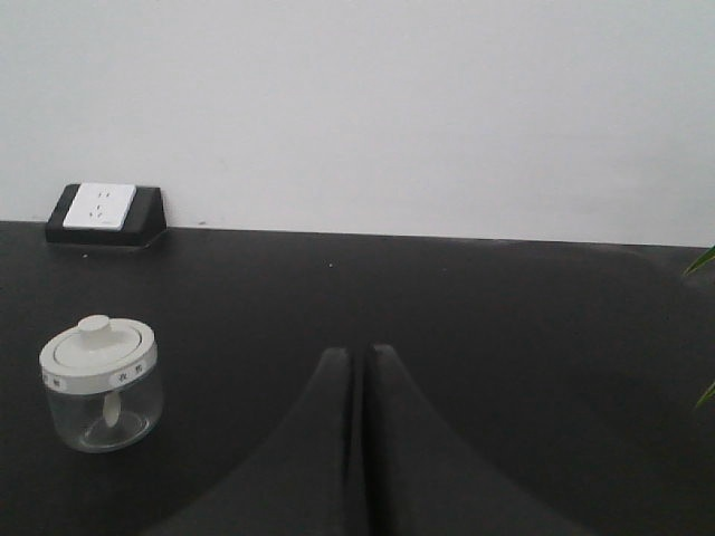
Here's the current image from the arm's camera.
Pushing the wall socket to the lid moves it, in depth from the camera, closer
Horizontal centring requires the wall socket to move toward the right.
